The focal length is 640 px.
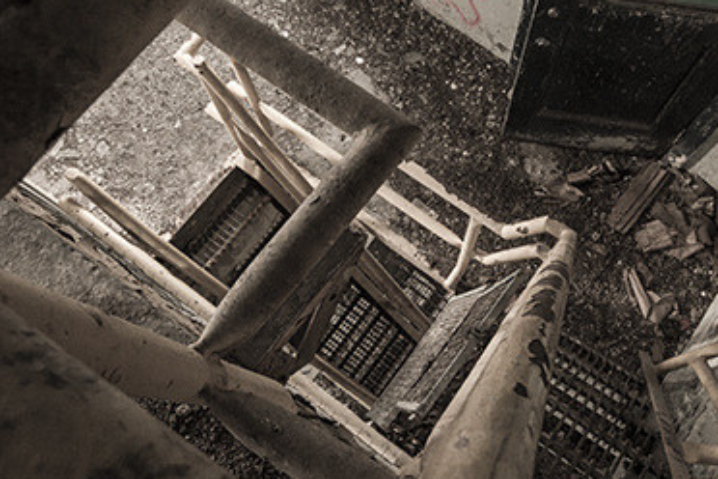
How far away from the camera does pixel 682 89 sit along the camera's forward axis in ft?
10.6

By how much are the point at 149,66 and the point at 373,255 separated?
2091 mm

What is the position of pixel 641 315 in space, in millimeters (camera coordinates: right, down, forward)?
(1783, 476, 3831)

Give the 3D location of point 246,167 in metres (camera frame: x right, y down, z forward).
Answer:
(-0.61, -0.41, 3.73)

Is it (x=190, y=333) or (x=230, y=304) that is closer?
(x=230, y=304)

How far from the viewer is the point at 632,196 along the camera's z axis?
4011 mm

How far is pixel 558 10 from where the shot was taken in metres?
2.85

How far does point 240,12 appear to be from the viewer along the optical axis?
136cm

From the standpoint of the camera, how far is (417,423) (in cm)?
258

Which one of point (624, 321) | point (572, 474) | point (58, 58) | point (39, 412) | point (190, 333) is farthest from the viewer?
point (624, 321)

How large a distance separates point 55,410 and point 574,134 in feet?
12.4

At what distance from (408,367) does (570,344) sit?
104cm

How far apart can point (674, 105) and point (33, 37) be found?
138 inches

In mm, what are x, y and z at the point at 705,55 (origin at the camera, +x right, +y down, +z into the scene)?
(1692, -900, 2906)

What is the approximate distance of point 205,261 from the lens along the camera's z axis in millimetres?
3660

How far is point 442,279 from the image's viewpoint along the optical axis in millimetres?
3733

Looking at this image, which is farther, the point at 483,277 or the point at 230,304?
the point at 483,277

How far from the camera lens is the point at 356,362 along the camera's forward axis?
12.5ft

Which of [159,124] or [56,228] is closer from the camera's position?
[56,228]

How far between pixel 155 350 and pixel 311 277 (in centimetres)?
110

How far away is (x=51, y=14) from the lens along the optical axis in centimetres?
63

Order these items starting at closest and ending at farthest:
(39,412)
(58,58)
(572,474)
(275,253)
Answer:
1. (39,412)
2. (58,58)
3. (275,253)
4. (572,474)

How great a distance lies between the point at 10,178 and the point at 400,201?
270 cm
